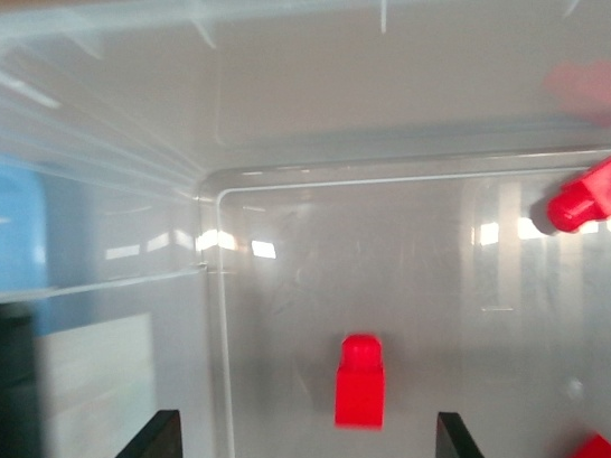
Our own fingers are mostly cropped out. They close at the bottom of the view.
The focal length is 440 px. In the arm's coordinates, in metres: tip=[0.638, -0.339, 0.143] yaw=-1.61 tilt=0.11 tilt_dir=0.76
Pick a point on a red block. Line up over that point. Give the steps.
Red block: pixel (360, 385)
Spot straight below the gripper: (335, 366)
Error right in the image ~ 0.016 m
Error up in the image ~ -0.010 m
Image right, in the arm's axes = (cos(yaw), sin(yaw)) = (cos(-1.61), sin(-1.61)) = (-0.039, -0.999)
Image up, in the arm's axes = (-sin(yaw), cos(yaw)) = (0.999, -0.039)
Move = error right * image right + error up * image up = 0.016 * (-0.039, -0.999) + (-0.010) * (0.999, -0.039) = (-0.011, -0.016) m
Goal = tip + move = (0.638, -0.339) + (-0.011, -0.016) = (0.627, -0.355) m
Length of the move = sqrt((-0.011)**2 + (-0.016)**2) = 0.019 m
Lined up already (within 0.02 m)? 0.019 < 0.02, so yes
